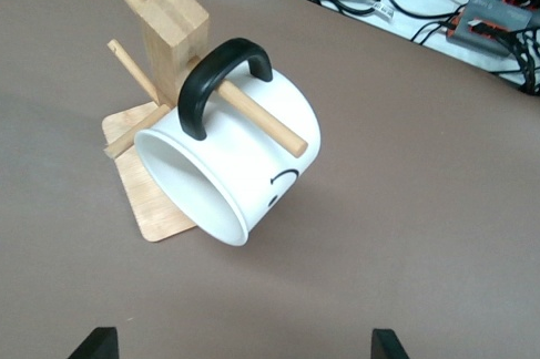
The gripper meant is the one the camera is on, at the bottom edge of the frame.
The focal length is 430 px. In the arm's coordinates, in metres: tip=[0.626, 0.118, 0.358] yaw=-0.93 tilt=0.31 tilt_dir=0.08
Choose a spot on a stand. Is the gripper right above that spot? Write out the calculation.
Stand: pixel (175, 26)
Spot straight below the gripper: (214, 293)
Error right in the image ≈ -0.030 m
Error up in the image ≈ 0.144 m
Image right, in the arm's axes = (cos(yaw), sin(yaw)) = (cos(-0.93), sin(-0.93)) = (0.598, -0.802)
Image up, in the arm's axes = (-sin(yaw), cos(yaw)) = (0.802, 0.598)
Move = error right · image right + error up · image up = -0.030 · (0.598, -0.802) + 0.144 · (0.802, 0.598) = (0.098, 0.110) m
Goal = tip + move = (0.626, 0.118) + (0.098, 0.110) = (0.724, 0.228) m
Distance to move = √(0.098² + 0.110²) = 0.147 m
Lined up (within 0.02 m)? 0.147 ≥ 0.02, so no
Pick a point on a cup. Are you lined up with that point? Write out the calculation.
Cup: pixel (246, 159)
Spot straight below the gripper: (214, 293)
Error right in the image ≈ 0.009 m
Error up in the image ≈ 0.092 m
Image right, in the arm's axes = (cos(yaw), sin(yaw)) = (cos(-0.93), sin(-0.93)) = (0.598, -0.802)
Image up, in the arm's axes = (-sin(yaw), cos(yaw)) = (0.802, 0.598)
Move = error right · image right + error up · image up = 0.009 · (0.598, -0.802) + 0.092 · (0.802, 0.598) = (0.079, 0.048) m
Goal = tip + move = (0.626, 0.118) + (0.079, 0.048) = (0.705, 0.166) m
Distance to move = √(0.079² + 0.048²) = 0.092 m
Lined up (within 0.02 m)? 0.092 ≥ 0.02, so no
